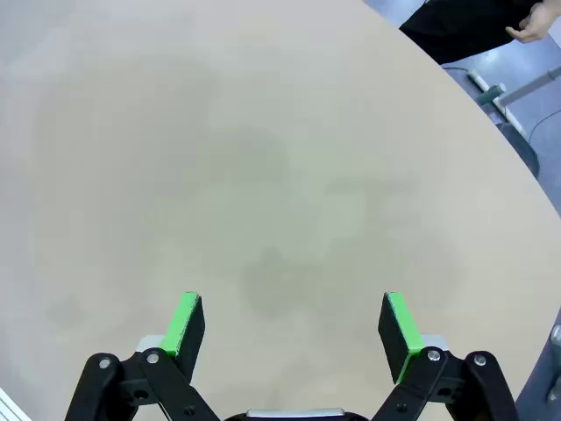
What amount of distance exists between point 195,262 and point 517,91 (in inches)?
72.22

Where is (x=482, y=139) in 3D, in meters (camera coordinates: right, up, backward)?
(0.242, 0.094, -0.323)

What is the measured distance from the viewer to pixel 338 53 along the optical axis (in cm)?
29.9

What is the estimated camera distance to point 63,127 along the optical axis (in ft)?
0.793

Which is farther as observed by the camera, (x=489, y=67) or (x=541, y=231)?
(x=489, y=67)

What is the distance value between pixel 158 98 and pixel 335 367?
0.949 ft

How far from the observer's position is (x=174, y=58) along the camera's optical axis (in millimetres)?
268

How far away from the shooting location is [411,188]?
0.293m

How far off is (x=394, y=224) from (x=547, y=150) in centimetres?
210.4

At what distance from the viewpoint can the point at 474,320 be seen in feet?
0.951

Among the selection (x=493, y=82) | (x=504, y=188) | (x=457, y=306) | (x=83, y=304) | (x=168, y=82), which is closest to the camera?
(x=83, y=304)

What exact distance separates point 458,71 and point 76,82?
182.5 centimetres

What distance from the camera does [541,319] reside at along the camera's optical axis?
12.29 inches

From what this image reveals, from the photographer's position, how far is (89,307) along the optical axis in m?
0.230

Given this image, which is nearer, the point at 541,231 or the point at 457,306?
the point at 457,306

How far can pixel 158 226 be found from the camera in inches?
9.78

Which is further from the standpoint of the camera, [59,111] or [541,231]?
[541,231]

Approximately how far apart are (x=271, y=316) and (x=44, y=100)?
0.305 meters

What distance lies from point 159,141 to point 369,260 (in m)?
0.213

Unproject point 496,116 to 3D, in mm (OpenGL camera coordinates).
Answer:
(1236, 583, -1470)

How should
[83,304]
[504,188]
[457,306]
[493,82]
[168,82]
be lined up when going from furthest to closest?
[493,82]
[504,188]
[457,306]
[168,82]
[83,304]

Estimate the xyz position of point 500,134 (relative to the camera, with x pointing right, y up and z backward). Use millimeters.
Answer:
(281, 107, -332)

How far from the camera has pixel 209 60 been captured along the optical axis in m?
0.273
